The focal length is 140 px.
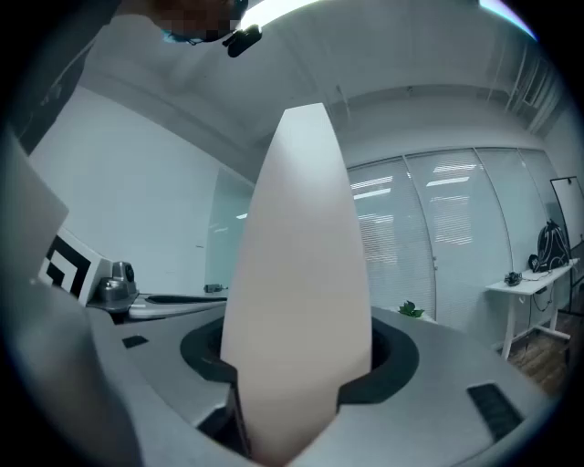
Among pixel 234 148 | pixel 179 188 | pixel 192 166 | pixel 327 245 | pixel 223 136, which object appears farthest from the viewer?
pixel 234 148

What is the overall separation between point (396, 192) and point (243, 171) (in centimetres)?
225.0

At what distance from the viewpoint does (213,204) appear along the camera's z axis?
55.39 inches

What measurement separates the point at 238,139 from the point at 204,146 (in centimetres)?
69.2

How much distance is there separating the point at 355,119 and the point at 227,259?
2.68m

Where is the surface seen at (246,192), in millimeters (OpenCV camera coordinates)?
(-678, -591, 1883)

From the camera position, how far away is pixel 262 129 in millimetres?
2008

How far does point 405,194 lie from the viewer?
1237mm

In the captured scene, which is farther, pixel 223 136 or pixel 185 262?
pixel 223 136

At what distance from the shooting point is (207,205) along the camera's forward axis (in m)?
1.33

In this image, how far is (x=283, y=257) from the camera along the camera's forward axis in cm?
6.9

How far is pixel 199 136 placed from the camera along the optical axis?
147.2 cm

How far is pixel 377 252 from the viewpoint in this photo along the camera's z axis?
1.29 meters

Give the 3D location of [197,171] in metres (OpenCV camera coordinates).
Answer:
(-1.043, -0.681, 1.237)

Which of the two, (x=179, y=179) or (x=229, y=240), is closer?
(x=179, y=179)

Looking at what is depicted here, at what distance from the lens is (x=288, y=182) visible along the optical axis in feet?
0.32

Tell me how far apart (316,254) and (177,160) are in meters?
1.71
